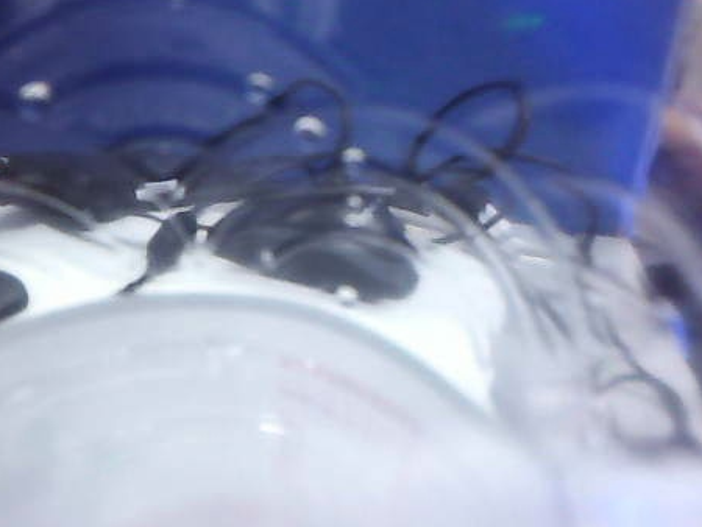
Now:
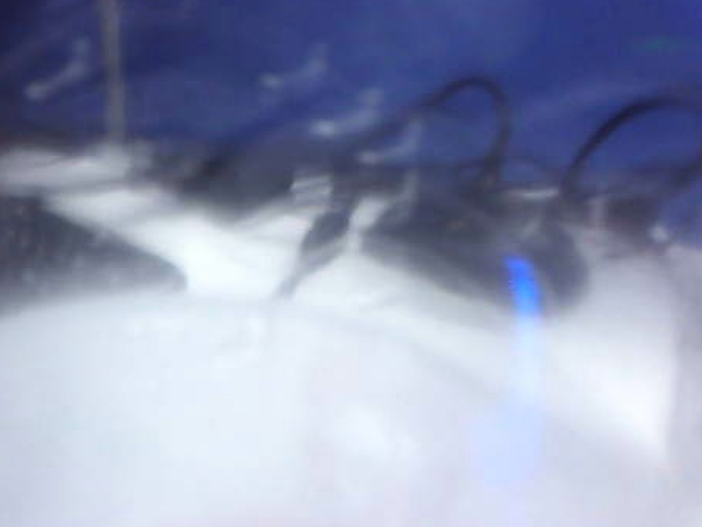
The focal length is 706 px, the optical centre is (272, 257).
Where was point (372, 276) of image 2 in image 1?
[217, 274]
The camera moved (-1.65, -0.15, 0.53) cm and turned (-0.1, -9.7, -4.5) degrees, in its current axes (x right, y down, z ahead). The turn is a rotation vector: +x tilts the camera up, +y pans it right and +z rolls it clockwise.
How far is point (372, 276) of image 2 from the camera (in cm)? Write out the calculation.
Same point in image 1: (217, 274)
Lens distortion: small
With the camera's turn undone = (217, 274) rotated by (0.1, 9.7, 4.5) degrees = (336, 273)
Parallax in x = 336 - 372 = -36 px
Pixels from centre = 336 - 272 = 64 px
Depth = (focal length * move right - pixels from centre * move ahead) / parallax = (706 * (-1.65) - 64 * 0.53) / (-36) = (-1164.9 - 33.92) / (-36) = -1198.82 / (-36) = 33.3 cm
